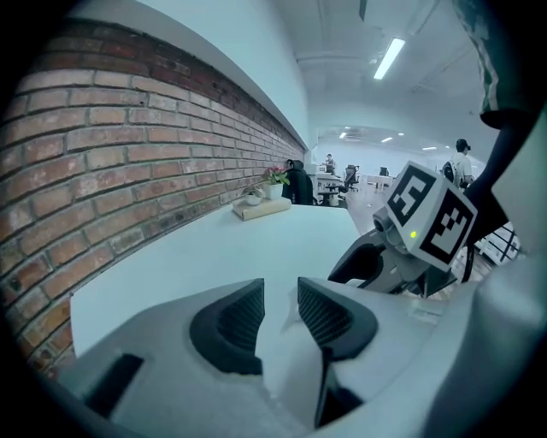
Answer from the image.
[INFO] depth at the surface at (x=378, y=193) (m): 3.971
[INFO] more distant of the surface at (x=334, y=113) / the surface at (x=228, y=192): surface at (x=334, y=113)
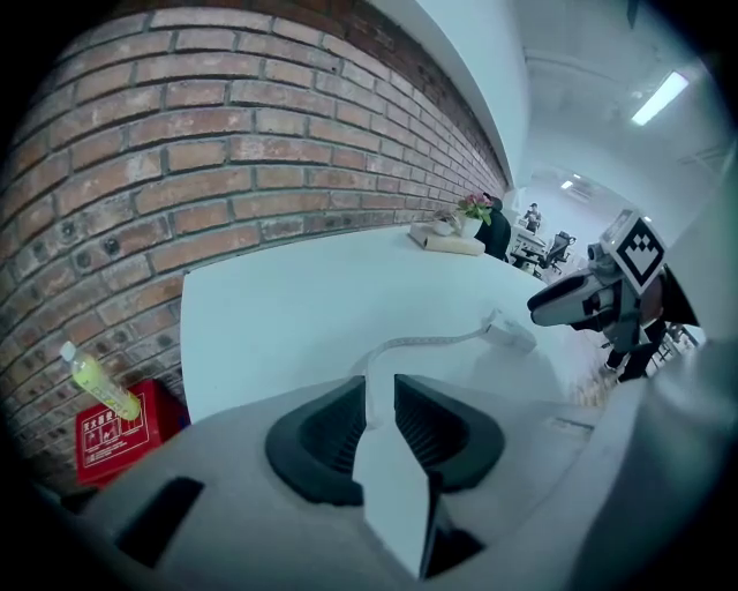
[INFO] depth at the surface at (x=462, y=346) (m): 0.208
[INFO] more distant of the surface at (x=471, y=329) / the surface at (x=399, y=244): surface at (x=399, y=244)
